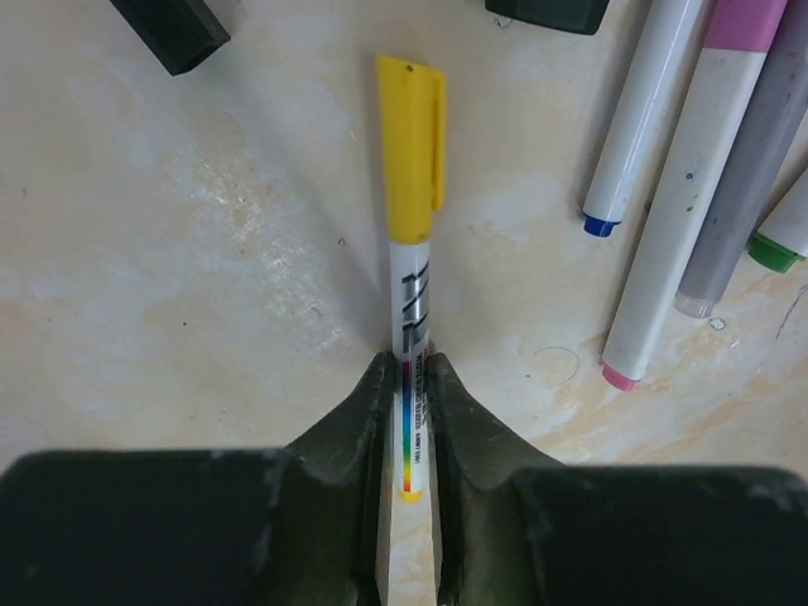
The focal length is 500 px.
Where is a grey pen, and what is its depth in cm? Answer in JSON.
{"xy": [778, 104], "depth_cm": 10.8}
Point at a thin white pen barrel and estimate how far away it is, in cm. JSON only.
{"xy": [408, 259], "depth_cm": 12.5}
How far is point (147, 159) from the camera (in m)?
0.117
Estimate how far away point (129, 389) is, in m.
0.154
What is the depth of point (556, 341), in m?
0.150
